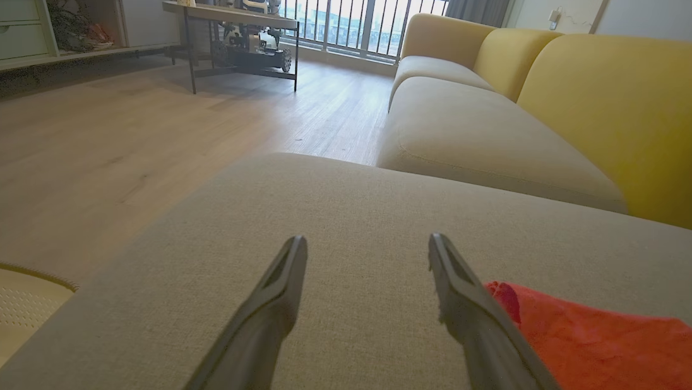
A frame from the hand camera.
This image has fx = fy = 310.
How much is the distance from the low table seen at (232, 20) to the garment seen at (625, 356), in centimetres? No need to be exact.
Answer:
222 centimetres
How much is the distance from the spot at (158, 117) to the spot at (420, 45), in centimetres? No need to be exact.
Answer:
216 centimetres
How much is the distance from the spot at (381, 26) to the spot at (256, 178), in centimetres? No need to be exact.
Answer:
383 centimetres
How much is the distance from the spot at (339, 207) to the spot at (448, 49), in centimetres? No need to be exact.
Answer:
274 centimetres
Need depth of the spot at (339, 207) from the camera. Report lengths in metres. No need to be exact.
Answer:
0.37 metres
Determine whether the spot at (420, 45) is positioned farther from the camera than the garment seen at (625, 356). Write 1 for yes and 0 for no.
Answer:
1
